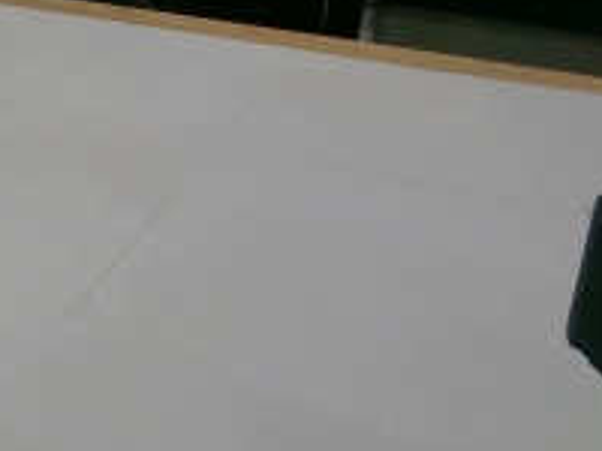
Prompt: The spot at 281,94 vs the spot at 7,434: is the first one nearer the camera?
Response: Nope.

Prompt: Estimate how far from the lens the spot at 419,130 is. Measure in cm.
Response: About 34.7 cm.

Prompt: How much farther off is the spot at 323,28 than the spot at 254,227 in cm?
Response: About 151.1 cm.

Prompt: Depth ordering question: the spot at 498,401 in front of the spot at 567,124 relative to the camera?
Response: Yep.

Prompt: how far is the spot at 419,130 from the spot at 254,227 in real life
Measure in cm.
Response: About 12.8 cm.

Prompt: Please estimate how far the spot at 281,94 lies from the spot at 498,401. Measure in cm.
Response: About 21.7 cm.

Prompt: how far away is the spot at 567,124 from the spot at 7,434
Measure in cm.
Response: About 31.7 cm.

